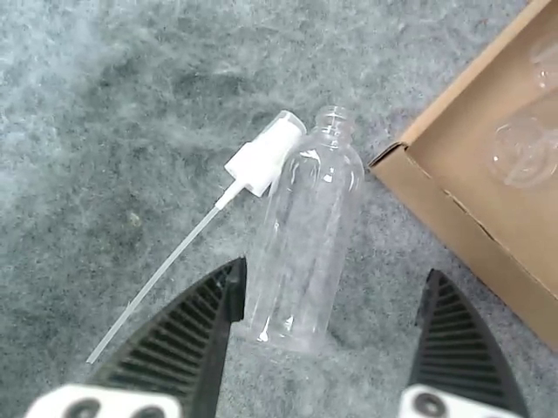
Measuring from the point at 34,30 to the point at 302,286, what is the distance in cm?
19.9

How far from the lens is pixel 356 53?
0.22 meters

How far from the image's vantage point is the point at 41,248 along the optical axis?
0.20m

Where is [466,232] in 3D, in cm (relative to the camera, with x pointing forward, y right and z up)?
(17.2, 7.9, -1.0)

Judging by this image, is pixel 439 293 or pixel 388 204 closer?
pixel 439 293

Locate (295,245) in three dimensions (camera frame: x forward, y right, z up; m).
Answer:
(0.204, 0.004, -0.018)

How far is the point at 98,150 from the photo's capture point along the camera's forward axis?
0.679 feet

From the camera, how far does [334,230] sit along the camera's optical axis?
0.672 ft

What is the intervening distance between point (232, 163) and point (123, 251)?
0.238 ft

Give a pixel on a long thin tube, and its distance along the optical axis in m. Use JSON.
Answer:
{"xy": [261, 162], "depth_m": 0.196}

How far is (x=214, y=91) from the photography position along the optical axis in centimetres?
21.1

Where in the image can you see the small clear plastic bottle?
[305,252]

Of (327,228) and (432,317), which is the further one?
(327,228)

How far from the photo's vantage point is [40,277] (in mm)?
200

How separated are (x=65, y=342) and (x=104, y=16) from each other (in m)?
0.17

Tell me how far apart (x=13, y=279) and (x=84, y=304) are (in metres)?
0.04

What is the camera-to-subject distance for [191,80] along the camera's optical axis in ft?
0.69

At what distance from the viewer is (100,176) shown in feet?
0.68
